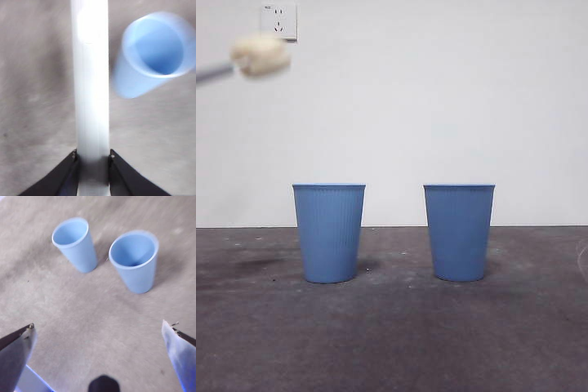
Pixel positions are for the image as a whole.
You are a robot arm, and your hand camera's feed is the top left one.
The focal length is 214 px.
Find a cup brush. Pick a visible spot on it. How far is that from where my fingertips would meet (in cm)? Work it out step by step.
Where the fingertips would meet: pixel (93, 157), depth ≈ 13.3 cm
Cup brush: pixel (90, 84), depth ≈ 11.0 cm
Ahead = object depth - fingertip depth = 11.0 - 13.3 = -2.3 cm
Right of the fingertips ≈ -0.2 cm
Down from the fingertips ≈ -4.2 cm
Total distance = sqrt(ahead^2 + right^2 + down^2) = sqrt((-2.3)^2 + (-0.2)^2 + (-4.2)^2) = 4.8 cm
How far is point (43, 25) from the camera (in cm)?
35.4
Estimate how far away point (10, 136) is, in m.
0.300
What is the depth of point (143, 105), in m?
0.347
